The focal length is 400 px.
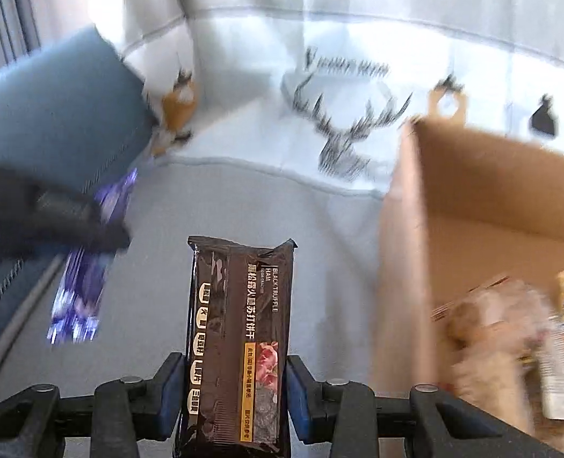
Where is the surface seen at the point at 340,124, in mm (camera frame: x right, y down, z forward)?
(91, -158, 594)

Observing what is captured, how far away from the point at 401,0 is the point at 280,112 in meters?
0.261

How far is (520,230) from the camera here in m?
0.395

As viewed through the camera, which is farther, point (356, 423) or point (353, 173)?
point (353, 173)

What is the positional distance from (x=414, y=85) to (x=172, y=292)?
18.27 inches

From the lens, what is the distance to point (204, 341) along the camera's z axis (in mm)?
118

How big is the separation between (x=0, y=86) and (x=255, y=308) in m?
0.408

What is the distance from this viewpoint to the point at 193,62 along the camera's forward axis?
1.765 ft

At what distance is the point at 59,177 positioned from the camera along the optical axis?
35.7cm

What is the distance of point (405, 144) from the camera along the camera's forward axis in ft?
1.081

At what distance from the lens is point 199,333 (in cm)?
11.9

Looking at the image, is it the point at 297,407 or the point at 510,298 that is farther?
the point at 510,298

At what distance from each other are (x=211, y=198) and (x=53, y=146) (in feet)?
0.604

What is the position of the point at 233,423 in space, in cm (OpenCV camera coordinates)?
(-1.3, 5.7, 10.7)

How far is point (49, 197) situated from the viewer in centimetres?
13.1

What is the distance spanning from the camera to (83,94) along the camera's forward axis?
0.396m

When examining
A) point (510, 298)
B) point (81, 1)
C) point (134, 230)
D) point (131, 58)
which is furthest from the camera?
point (81, 1)

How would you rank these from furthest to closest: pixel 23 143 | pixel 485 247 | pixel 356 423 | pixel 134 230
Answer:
1. pixel 134 230
2. pixel 485 247
3. pixel 23 143
4. pixel 356 423

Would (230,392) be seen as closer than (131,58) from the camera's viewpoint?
Yes

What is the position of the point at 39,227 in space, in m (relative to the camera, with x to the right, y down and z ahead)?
(-0.087, -0.002, 0.127)

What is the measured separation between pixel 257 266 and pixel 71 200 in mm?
78

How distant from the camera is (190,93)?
55.9cm

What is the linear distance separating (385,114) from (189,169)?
12.07 inches
